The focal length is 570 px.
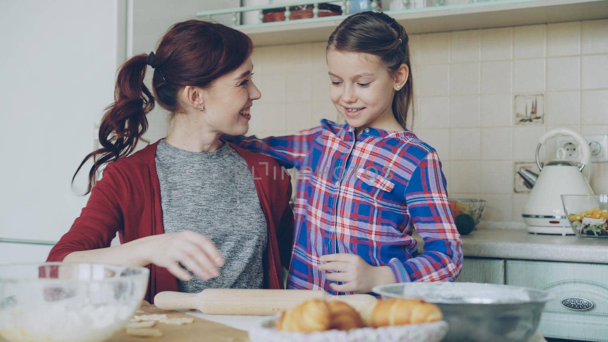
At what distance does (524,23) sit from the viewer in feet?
6.26

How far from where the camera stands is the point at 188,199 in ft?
4.13

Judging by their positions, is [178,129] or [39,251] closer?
[178,129]

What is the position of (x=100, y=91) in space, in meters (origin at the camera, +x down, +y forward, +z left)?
(-0.24, 1.76, 0.63)

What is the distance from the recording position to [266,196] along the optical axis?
1329mm

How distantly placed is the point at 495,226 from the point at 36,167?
1.54 metres

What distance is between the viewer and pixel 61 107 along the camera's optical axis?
182 centimetres

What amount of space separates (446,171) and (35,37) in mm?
1459

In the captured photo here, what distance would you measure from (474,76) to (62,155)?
1.40 m

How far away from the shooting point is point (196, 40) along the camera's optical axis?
49.6 inches

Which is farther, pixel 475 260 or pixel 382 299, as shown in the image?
pixel 475 260

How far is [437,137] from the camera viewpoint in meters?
2.04

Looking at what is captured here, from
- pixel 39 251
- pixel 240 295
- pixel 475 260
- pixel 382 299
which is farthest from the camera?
pixel 39 251

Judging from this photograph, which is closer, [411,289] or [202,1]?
[411,289]

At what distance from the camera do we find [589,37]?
1.86m

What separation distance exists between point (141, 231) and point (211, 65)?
1.29ft

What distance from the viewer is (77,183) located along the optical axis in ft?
5.85

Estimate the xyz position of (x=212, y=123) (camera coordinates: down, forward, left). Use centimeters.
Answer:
(-11, 131, 21)

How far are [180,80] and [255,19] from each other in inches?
41.7

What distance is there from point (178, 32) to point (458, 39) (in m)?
1.11

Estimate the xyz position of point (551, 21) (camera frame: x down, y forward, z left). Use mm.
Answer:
(-491, 1884, -816)

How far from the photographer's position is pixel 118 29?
173 centimetres

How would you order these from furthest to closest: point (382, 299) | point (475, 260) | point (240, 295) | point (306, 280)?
point (475, 260) > point (306, 280) > point (240, 295) > point (382, 299)
